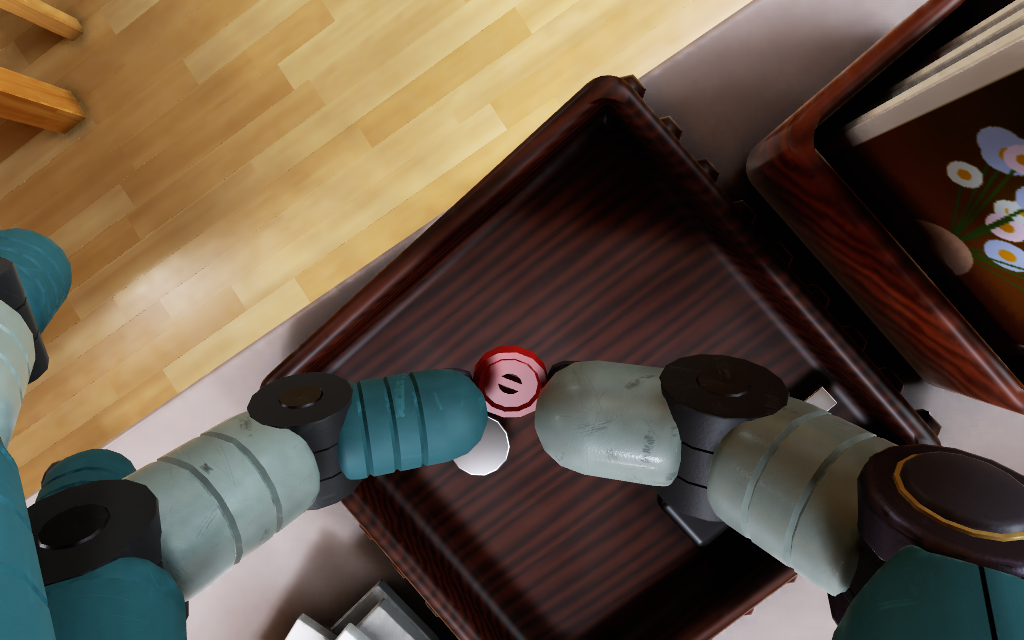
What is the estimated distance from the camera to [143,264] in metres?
1.46

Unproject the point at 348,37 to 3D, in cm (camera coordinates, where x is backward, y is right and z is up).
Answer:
(-137.1, -34.5, 59.6)

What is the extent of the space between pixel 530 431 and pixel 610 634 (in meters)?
0.08

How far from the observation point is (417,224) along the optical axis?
138.4cm

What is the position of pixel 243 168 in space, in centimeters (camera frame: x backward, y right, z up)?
(-141.6, -58.5, 33.0)

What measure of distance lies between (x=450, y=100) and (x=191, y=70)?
57.7 cm

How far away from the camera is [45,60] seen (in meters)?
1.45

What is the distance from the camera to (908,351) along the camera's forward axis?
0.22 meters

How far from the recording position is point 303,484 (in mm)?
151

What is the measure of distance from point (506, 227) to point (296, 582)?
0.17 m

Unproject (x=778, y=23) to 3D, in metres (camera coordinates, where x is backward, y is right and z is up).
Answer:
(-0.230, 0.094, 0.105)

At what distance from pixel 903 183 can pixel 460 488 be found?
176 millimetres

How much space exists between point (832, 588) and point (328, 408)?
0.12m

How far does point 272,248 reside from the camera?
4.666ft

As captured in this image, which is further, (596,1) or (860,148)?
(596,1)

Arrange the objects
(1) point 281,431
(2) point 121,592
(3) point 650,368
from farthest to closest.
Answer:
(3) point 650,368
(1) point 281,431
(2) point 121,592

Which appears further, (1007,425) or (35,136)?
(35,136)

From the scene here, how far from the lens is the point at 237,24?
139.4cm

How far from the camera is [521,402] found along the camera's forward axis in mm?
190

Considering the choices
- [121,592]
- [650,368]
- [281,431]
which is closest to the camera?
[121,592]

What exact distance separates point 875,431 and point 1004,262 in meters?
0.09

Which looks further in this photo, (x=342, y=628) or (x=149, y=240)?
(x=149, y=240)

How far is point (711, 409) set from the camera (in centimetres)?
15.2
